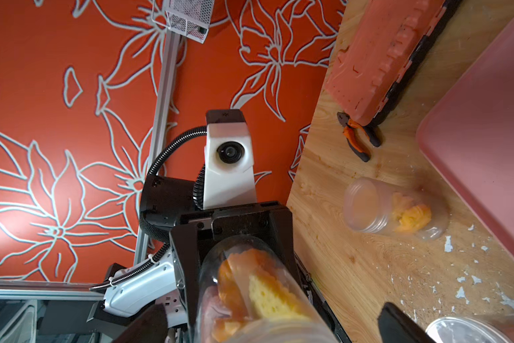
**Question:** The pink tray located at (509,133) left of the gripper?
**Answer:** no

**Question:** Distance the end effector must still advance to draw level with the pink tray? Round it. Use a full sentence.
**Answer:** For the fingertips to be even with the pink tray, the arm must advance 19 centimeters.

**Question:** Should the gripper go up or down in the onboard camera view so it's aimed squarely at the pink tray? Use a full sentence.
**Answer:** Pointing the TCP at the pink tray means moving it in the image up.

